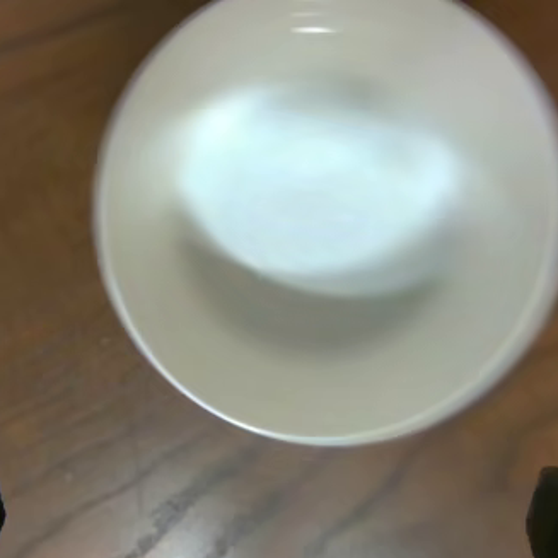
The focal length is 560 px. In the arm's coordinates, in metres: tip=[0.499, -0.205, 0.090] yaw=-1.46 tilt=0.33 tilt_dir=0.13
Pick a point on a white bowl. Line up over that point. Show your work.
White bowl: pixel (335, 342)
Spot straight below the gripper: (258, 400)
Offset right in the image ≈ 0.025 m
Offset up in the image ≈ 0.014 m
Image right, in the arm's axes = (cos(yaw), sin(yaw)) = (cos(-1.46), sin(-1.46)) = (0.111, -0.994)
Image up, in the arm's axes = (-sin(yaw), cos(yaw)) = (0.994, 0.111)
Move = offset right * image right + offset up * image up = 0.025 * (0.111, -0.994) + 0.014 * (0.994, 0.111) = (0.017, -0.023) m
Goal = tip + move = (0.499, -0.205) + (0.017, -0.023) = (0.516, -0.228) m
Distance to move = sqrt(0.017^2 + (-0.023)^2) = 0.029 m
Lined up before moving (within 0.02 m)? 0.029 >= 0.02, so no
